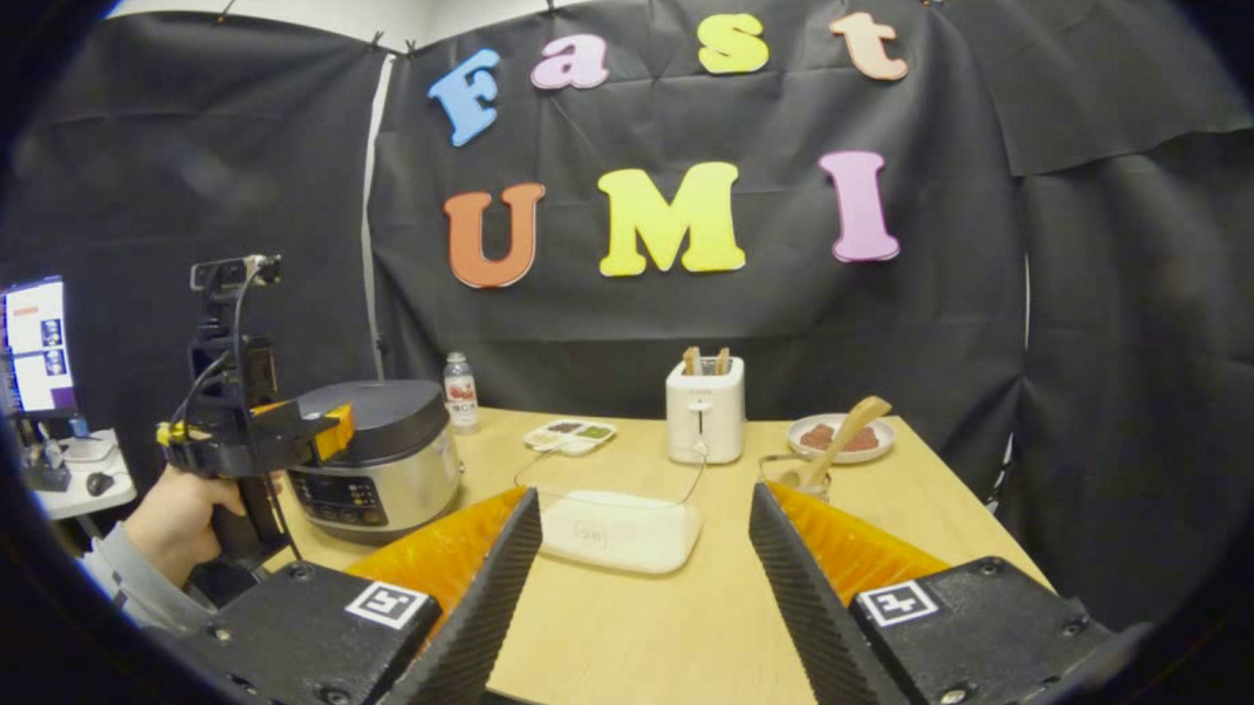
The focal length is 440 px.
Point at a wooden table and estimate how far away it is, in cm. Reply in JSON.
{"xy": [649, 654], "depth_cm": 28.4}
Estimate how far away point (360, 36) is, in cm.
94.4
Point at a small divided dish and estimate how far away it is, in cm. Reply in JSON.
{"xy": [570, 436], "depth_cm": 86.5}
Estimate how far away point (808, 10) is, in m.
0.965
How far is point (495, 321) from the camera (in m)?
1.175
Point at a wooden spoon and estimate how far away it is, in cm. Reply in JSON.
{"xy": [848, 428], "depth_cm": 45.2}
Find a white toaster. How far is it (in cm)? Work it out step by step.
Pixel: (704, 408)
Opposite edges: (667, 411), (744, 409)
Apparent size = sqrt((744 - 667)^2 + (411 - 409)^2) = 77 px
True size: about 13.1 cm
Distance = focal length * true size / apparent size = 440 * 13.1 / 77 = 74.9 cm
